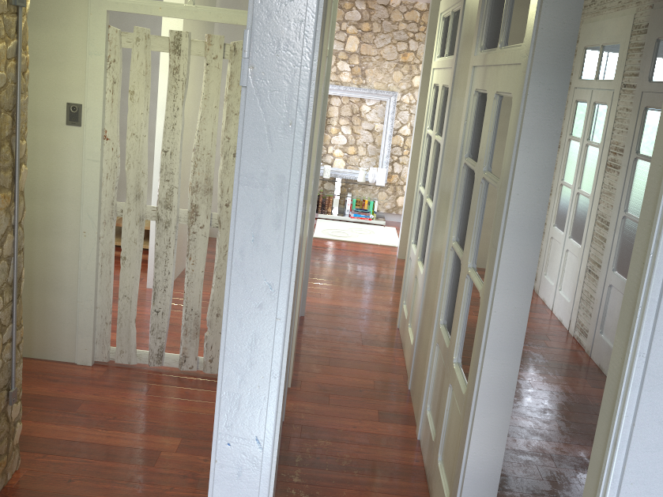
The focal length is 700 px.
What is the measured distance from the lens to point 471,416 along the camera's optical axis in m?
2.74

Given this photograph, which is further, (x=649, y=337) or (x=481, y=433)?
(x=481, y=433)

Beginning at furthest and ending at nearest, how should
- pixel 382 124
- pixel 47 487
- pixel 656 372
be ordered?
pixel 382 124
pixel 47 487
pixel 656 372

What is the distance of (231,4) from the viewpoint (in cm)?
730

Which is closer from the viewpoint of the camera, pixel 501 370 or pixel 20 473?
pixel 501 370

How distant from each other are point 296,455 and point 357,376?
1.12 m

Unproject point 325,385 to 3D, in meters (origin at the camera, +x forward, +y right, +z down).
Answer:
(4.56, -0.04, 0.89)

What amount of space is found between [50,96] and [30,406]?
1770mm

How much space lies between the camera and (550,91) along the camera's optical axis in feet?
7.87

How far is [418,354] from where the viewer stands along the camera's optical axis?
14.5 feet

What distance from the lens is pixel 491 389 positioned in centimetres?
268

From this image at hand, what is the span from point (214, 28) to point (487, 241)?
3784 millimetres

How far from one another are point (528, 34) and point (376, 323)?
11.9 feet

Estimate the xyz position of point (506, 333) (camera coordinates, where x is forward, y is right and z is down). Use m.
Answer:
(2.62, 0.65, 0.32)

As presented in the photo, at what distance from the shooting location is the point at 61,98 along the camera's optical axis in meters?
4.07

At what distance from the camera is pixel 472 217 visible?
10.3 feet

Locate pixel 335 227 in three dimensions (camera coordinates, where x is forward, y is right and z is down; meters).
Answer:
(9.07, 0.05, -0.28)

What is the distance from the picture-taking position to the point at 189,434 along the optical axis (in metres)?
3.81

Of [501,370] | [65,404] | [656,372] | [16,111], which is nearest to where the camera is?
[656,372]

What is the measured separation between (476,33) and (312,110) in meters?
2.46

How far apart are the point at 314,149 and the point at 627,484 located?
117 inches

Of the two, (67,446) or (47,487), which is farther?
(67,446)

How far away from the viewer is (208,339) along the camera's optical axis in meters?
4.45
